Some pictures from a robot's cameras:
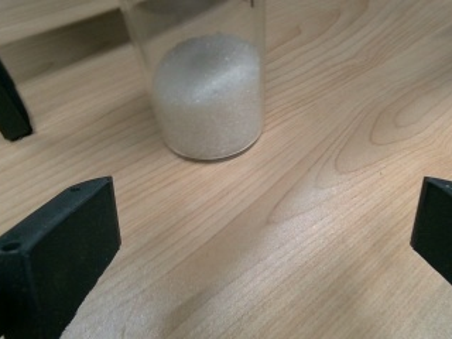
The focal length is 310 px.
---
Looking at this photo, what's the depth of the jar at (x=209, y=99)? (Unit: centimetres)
9.9cm
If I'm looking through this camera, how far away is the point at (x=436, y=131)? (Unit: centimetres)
12.2cm
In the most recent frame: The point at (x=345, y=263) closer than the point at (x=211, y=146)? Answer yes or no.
yes
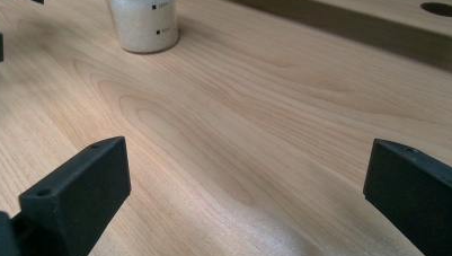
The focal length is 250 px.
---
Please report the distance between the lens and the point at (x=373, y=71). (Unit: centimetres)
29.6cm
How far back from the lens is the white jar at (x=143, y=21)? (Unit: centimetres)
29.7cm
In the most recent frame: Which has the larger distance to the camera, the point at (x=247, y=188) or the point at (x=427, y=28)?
the point at (x=427, y=28)
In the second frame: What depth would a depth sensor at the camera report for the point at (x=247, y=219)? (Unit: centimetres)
16.9cm
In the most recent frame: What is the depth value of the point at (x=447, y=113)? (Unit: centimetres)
24.7cm
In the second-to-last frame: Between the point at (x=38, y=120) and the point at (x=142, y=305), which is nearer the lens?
the point at (x=142, y=305)
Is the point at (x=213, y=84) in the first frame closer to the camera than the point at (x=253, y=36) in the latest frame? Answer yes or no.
yes
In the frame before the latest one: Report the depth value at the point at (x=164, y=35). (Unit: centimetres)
8.6cm
